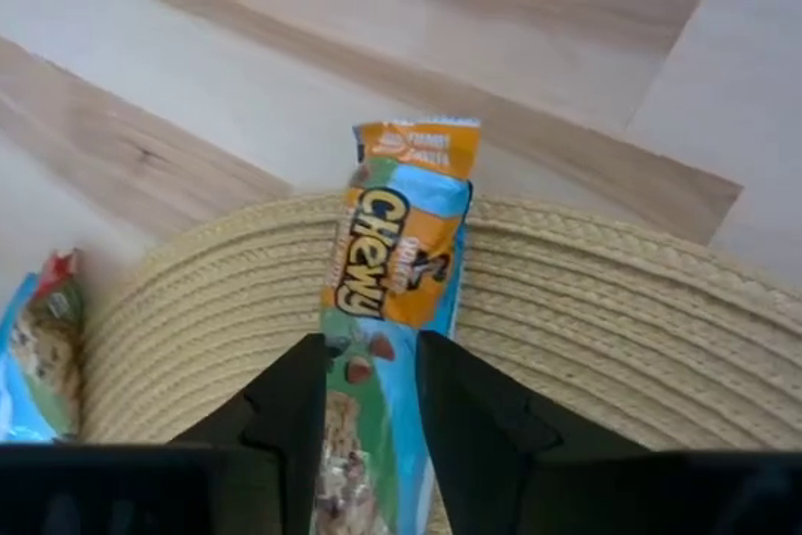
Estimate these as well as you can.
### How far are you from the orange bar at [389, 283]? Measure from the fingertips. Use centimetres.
2.0 cm

